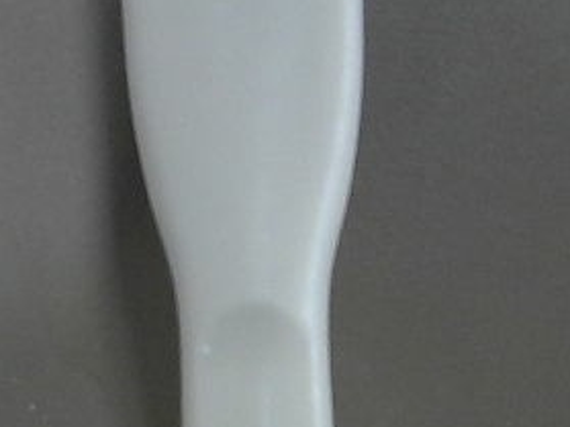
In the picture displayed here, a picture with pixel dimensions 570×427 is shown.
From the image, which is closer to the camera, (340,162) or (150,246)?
(340,162)

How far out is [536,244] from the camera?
21.0cm

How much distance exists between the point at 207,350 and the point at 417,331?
0.204ft

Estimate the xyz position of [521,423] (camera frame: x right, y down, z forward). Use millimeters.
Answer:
(51, 46, 210)

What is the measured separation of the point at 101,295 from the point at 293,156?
60 mm

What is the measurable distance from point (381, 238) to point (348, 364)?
2.8cm

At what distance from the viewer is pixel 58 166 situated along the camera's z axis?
20.2cm

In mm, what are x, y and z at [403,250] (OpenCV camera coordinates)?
(25, 8, 208)

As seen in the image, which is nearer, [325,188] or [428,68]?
[325,188]

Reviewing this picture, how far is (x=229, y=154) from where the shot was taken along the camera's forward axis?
0.549 feet

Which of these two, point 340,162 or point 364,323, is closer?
point 340,162

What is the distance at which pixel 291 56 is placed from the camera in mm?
171

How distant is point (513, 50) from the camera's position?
0.689ft

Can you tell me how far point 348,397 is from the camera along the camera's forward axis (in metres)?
0.207

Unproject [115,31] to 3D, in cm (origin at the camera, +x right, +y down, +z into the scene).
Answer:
(-3.7, -3.9, 20.3)

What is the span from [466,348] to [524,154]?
0.143 ft

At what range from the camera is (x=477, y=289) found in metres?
0.209

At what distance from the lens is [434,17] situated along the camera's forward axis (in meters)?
0.209

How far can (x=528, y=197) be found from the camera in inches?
8.28

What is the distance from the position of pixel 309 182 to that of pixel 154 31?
4.0cm

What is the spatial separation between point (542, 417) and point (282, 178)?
87 millimetres
